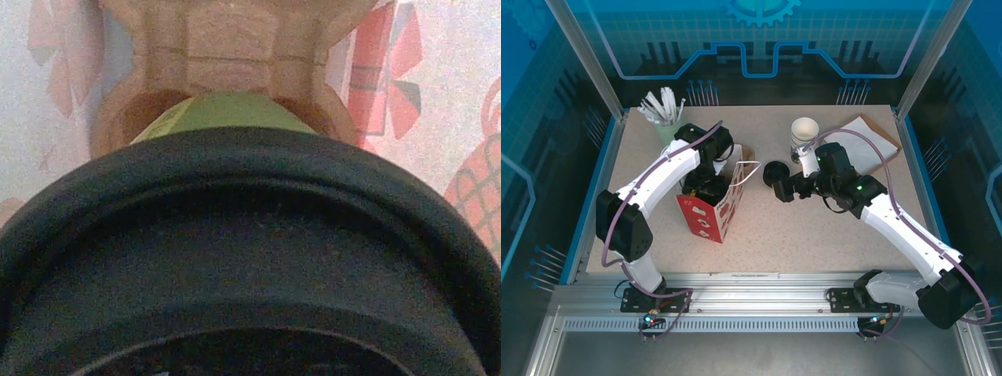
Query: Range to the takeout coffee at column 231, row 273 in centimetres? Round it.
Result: 5 centimetres.
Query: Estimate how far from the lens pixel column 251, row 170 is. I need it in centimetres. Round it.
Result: 6 centimetres.
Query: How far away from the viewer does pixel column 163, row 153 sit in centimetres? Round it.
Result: 6 centimetres.
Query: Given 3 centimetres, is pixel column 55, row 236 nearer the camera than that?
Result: No.
